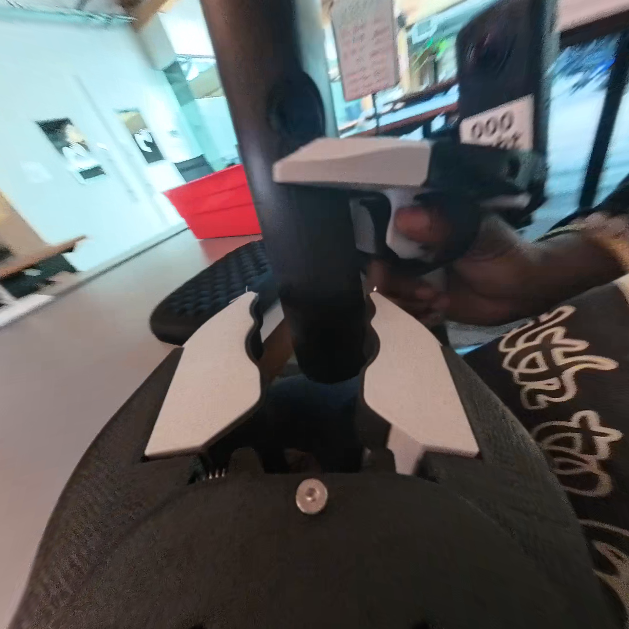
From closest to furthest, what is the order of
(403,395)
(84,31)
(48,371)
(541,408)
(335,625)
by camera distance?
(335,625), (403,395), (541,408), (48,371), (84,31)

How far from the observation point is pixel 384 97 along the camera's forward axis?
10.867 ft

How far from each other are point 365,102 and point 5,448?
20.561ft

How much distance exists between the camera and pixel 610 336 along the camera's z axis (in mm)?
106

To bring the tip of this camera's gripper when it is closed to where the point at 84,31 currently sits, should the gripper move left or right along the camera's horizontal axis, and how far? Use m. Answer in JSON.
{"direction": "left", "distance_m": 3.258}

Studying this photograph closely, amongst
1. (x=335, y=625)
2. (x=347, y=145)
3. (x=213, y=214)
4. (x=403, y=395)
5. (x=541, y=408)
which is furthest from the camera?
(x=213, y=214)

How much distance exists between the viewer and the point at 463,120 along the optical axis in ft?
0.554

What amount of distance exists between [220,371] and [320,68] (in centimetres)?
11.5

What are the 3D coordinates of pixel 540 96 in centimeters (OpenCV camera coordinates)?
(11.9, -11.5, 14.0)

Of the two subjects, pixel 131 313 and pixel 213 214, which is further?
pixel 213 214

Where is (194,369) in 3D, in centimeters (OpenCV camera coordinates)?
(-3.8, 1.7, 8.2)

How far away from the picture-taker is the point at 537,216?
1.730 m

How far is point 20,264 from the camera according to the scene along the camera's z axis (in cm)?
130.2

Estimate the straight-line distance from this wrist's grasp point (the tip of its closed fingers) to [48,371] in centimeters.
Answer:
29.0

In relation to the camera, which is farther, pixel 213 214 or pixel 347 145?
pixel 213 214

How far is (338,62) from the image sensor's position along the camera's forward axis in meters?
1.162

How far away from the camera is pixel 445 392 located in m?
0.074

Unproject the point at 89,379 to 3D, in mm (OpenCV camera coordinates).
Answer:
(-188, 54, 221)

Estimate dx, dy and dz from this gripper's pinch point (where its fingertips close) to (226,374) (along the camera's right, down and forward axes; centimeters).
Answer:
(-2.6, 2.8, -6.3)

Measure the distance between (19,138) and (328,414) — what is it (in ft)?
17.730

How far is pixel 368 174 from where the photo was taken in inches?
3.76

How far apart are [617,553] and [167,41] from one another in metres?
6.486

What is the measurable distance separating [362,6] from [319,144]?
4.945 feet

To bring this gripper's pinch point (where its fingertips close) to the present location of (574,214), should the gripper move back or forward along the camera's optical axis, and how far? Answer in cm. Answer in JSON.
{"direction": "forward", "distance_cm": 4.3}

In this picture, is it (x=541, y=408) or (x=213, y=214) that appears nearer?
(x=541, y=408)

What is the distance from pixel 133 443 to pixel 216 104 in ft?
21.585

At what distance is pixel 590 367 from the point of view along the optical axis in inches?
4.18
